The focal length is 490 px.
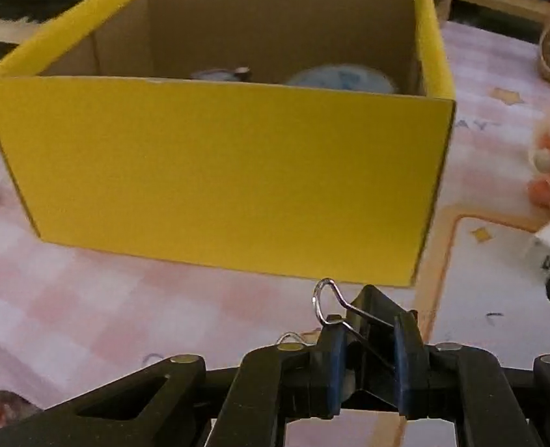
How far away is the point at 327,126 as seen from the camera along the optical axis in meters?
0.195

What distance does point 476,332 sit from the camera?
0.235 m

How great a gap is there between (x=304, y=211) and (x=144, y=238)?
0.098 metres

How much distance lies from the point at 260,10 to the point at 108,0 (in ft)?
0.406

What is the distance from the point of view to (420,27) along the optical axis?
0.947 ft

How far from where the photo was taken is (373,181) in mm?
211

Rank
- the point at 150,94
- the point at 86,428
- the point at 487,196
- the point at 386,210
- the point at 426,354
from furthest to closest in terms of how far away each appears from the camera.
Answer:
the point at 487,196, the point at 386,210, the point at 150,94, the point at 426,354, the point at 86,428

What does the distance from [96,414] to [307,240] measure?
175 millimetres

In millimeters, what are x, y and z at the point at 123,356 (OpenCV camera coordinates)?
(-79, 67, 235)

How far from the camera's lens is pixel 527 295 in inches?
9.78

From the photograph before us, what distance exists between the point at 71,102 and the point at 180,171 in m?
0.064

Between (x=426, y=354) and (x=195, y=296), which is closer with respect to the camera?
(x=426, y=354)

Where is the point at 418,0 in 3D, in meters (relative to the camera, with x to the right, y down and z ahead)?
(0.098, -0.161, 0.311)

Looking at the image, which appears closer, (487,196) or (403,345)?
(403,345)

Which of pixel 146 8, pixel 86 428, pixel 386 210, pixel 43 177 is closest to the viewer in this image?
pixel 86 428

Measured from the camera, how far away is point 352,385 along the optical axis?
119mm

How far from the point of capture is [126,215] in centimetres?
25.9

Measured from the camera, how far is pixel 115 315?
0.254m

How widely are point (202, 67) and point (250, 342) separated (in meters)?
0.268

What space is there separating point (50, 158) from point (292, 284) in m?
0.149

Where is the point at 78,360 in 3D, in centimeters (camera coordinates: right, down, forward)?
(-10.5, 7.1, 23.4)

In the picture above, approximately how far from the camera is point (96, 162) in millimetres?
236

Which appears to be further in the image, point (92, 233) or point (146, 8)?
point (146, 8)
